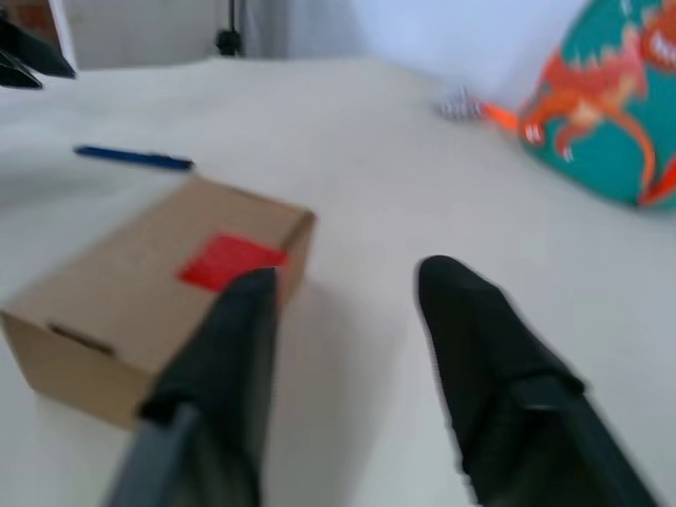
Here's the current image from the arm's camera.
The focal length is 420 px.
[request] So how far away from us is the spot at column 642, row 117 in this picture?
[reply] 45 centimeters
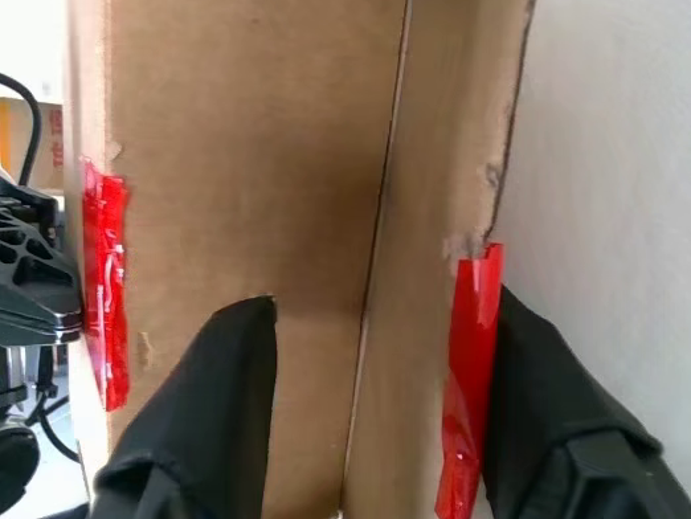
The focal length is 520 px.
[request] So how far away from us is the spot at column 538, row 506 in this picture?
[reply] 6 centimeters
